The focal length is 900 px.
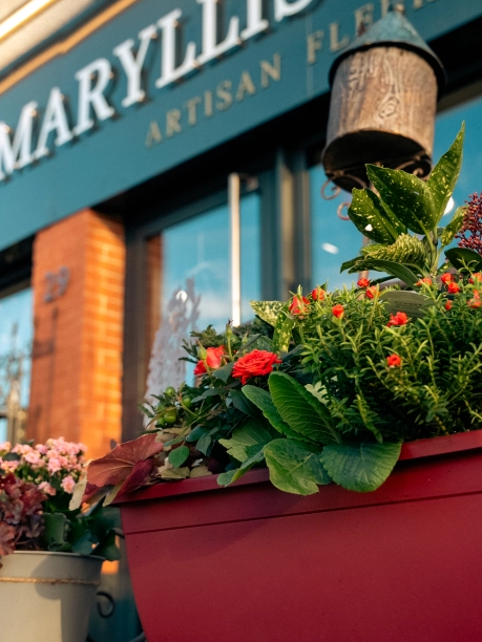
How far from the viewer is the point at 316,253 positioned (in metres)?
3.92

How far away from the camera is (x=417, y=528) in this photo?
3.29 feet

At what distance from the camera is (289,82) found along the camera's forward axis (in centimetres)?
382

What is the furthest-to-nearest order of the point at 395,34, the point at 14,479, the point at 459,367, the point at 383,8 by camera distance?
the point at 383,8, the point at 395,34, the point at 14,479, the point at 459,367

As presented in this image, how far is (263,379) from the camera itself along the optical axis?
1.21 metres

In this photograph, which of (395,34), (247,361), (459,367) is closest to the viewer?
(459,367)

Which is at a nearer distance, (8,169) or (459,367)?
(459,367)

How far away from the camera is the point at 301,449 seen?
1068 millimetres

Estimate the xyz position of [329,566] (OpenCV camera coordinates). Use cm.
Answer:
(10, 29, 106)

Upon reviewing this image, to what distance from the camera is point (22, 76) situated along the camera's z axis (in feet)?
17.6

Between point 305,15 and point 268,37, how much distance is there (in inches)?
8.4

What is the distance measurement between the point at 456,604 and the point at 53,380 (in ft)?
12.5

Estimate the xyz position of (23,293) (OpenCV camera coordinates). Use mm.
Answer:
(-1326, -170, 5453)

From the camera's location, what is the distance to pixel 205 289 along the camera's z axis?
441 cm

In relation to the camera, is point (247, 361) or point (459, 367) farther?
point (247, 361)

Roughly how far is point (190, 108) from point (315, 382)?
3423 mm

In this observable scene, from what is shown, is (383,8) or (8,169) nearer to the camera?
(383,8)

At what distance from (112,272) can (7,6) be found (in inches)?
93.4

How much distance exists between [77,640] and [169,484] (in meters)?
0.51

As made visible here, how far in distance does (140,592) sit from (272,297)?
2704mm

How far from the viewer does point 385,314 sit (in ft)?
3.42

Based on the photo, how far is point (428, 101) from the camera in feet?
7.29

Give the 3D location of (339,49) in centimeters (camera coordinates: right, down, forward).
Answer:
(39, -108, 362)
